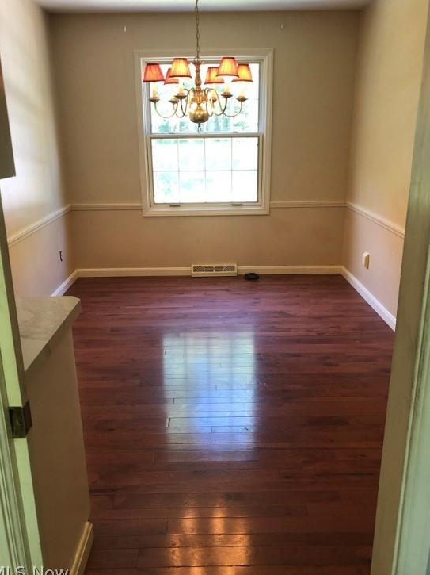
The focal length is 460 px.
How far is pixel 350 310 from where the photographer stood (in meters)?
4.20

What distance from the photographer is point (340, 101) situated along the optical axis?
4.75m

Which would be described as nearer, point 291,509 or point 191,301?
point 291,509

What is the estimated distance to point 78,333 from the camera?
376 cm

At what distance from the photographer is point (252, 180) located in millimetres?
5032

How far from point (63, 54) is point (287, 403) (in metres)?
4.02

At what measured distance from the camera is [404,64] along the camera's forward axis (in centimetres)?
348

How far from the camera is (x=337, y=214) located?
16.7 feet

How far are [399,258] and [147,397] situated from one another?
7.30ft

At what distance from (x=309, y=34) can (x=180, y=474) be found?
4.28 metres

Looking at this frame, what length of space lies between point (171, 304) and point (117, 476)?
2347 mm

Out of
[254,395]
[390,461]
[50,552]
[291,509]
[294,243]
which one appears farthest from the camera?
[294,243]

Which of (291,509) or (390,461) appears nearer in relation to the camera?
(390,461)

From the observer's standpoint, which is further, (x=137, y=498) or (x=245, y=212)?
(x=245, y=212)

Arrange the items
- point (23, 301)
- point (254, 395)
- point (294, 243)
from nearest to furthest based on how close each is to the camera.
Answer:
point (23, 301) < point (254, 395) < point (294, 243)

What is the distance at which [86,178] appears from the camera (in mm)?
4945

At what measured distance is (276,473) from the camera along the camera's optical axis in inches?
85.8

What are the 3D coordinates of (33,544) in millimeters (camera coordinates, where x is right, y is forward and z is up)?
(-419, 1075, -593)

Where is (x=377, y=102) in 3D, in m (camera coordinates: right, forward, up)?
(1.44, 4.07, 1.64)

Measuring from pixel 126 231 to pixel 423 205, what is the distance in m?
4.52

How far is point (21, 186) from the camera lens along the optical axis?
12.1 feet

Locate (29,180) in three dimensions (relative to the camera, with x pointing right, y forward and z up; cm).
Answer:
(-156, 387, 90)

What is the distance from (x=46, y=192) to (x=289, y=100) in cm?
260
